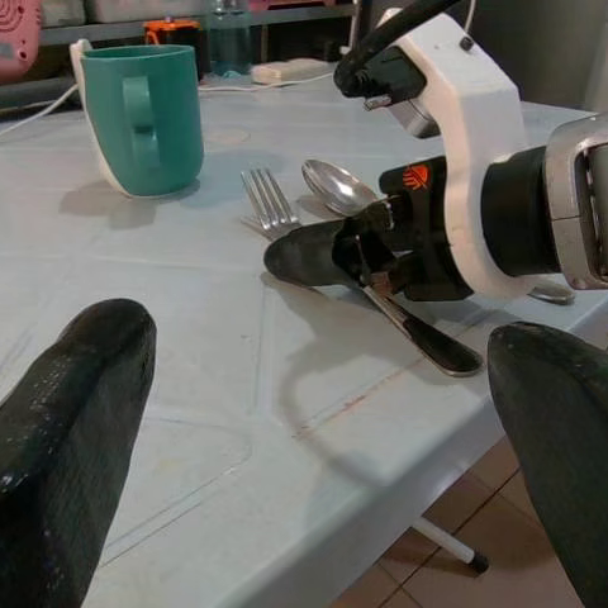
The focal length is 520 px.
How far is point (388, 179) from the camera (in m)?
0.205
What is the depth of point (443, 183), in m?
0.188
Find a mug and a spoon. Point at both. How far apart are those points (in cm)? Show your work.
Mug: at (138, 89), depth ≈ 30.7 cm
Spoon: at (336, 186), depth ≈ 33.1 cm
Gap across the image ≈ 13.2 cm
Depth gap = 33.1 - 30.7 = 2.4 cm
Total distance = √(gap across the image² + depth gap²) = √(13.2² + 2.4²) = 13.4 cm
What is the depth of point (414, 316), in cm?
23.7
